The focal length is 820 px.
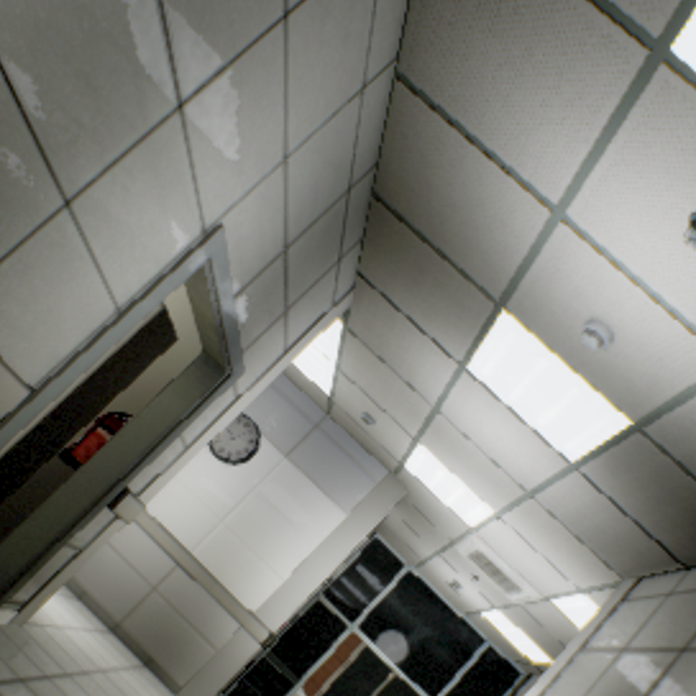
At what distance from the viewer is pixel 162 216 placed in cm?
316

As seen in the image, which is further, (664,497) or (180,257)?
(664,497)

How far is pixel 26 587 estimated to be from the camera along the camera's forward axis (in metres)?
4.88

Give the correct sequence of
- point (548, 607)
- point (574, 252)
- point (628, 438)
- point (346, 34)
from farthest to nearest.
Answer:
point (548, 607) > point (628, 438) > point (574, 252) > point (346, 34)

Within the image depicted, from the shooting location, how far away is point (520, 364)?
5.00 m

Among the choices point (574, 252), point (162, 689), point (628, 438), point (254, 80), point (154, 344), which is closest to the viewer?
point (254, 80)

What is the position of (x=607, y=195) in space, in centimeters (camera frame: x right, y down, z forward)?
(104, -58, 347)

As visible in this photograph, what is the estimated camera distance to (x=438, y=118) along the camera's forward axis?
3955mm

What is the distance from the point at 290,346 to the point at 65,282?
118 inches

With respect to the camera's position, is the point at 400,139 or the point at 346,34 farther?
the point at 400,139

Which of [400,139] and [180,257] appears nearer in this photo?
[180,257]

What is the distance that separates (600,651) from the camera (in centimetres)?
536

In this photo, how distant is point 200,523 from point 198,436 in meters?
3.38

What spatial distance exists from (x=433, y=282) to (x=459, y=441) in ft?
6.58

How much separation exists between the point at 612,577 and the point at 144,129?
16.9ft

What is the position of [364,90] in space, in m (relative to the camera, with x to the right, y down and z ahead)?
(0.07, -1.10, 3.87)

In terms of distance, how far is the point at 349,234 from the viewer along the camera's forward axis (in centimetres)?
514

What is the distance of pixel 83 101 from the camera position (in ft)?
7.81

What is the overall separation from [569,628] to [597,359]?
192 inches

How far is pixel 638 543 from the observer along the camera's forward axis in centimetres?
552

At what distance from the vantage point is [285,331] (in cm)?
549

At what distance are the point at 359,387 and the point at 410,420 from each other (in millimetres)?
686

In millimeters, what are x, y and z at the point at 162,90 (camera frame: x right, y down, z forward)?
(-569, -758, 2645)
